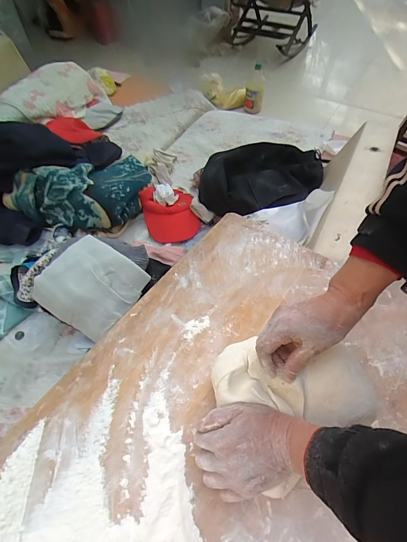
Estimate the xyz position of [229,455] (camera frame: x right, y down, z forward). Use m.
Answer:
(0.027, 0.195, 0.314)

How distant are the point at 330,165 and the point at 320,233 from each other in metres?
0.376

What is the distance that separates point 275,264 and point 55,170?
2.328ft

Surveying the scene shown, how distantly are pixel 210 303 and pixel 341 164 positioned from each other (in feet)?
1.955

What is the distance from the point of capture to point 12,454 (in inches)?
14.15

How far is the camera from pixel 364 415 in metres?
0.332

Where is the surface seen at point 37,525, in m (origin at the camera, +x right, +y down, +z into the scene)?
(-0.180, 0.276, 0.322)

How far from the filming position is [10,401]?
0.663 meters

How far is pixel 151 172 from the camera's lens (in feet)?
3.462

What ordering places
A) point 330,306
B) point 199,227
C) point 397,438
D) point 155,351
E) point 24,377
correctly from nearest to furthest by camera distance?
point 397,438 → point 330,306 → point 155,351 → point 24,377 → point 199,227

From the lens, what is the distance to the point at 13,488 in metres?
0.334

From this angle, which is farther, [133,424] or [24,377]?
[24,377]

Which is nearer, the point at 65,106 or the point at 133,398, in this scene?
the point at 133,398

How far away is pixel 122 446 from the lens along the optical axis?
368 mm

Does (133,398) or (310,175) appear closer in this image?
(133,398)

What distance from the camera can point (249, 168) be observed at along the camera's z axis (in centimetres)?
91.8

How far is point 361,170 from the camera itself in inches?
27.28

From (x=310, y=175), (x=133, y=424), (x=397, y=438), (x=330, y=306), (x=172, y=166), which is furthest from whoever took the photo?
(x=172, y=166)

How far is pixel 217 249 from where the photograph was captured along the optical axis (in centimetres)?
55.7

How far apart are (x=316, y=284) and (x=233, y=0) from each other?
72.59 inches

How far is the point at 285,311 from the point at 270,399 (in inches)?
4.29

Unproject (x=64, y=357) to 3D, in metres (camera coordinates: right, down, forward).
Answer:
(-0.330, 0.206, 0.706)

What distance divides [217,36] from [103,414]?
233.1 centimetres
